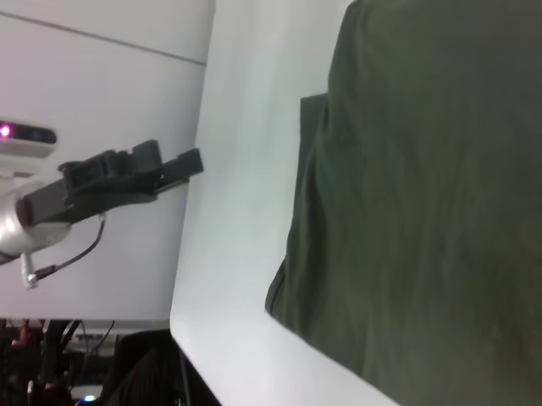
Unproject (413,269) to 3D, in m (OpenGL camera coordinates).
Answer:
(0.084, -0.040, -0.315)

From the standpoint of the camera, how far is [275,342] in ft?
1.570

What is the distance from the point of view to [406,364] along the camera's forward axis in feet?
1.020

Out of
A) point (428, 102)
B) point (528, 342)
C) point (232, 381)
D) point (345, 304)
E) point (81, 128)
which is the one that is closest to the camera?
point (528, 342)

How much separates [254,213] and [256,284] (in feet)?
0.258

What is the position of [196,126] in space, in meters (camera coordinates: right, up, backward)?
(-0.124, 0.124, -0.807)

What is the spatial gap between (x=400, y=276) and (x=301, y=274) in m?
0.107

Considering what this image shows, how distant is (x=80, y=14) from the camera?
714mm

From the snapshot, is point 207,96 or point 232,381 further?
point 207,96

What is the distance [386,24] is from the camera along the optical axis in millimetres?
363

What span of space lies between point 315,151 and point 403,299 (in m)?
0.145

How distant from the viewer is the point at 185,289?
0.756 m

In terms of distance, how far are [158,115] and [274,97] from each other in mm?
299

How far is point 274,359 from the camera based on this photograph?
475mm

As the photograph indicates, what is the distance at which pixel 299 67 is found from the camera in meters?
0.500

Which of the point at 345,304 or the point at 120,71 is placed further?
the point at 120,71

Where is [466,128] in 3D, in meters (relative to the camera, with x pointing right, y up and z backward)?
(0.107, 0.043, -0.291)

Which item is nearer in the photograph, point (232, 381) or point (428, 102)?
point (428, 102)

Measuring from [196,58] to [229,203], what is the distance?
0.928 feet

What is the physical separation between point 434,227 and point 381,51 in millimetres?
138

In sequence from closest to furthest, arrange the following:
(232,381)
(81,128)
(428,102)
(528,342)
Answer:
(528,342), (428,102), (232,381), (81,128)

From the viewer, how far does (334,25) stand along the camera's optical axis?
45.0 cm

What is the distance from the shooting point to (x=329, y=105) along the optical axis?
39.9 centimetres
